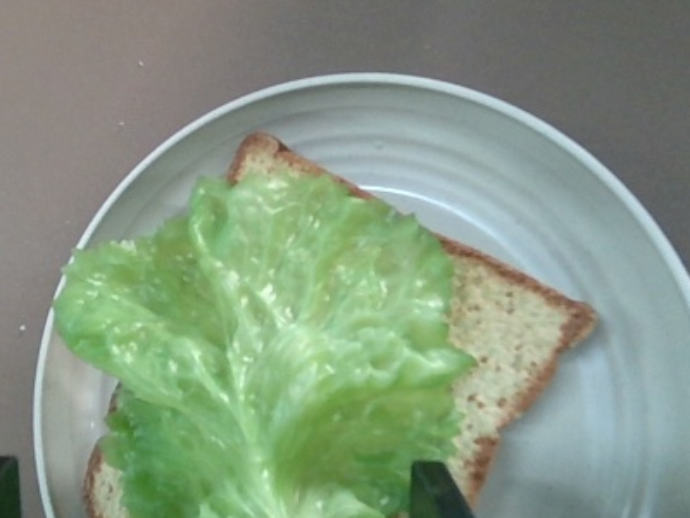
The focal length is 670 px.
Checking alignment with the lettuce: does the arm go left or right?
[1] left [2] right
2
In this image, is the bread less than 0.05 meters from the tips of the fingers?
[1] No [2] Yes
1
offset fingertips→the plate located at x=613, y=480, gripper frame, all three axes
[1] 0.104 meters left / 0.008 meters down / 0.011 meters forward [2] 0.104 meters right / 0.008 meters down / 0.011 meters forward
2
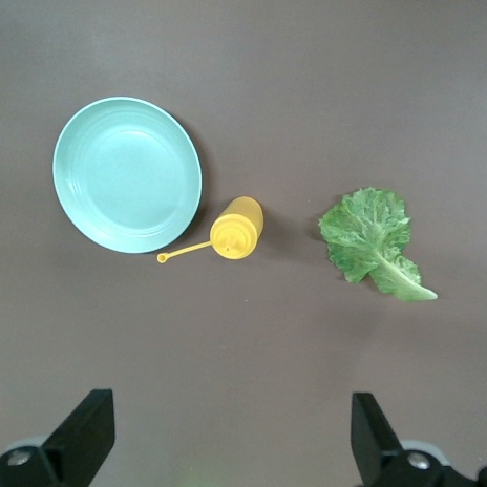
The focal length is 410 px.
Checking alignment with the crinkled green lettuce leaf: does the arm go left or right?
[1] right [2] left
1
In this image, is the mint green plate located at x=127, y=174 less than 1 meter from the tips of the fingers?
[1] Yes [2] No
1
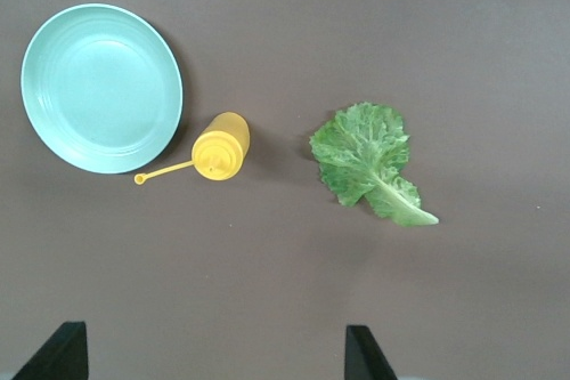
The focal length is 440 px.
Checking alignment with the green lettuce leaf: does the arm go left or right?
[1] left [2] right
2
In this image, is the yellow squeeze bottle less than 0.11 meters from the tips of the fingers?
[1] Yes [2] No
2
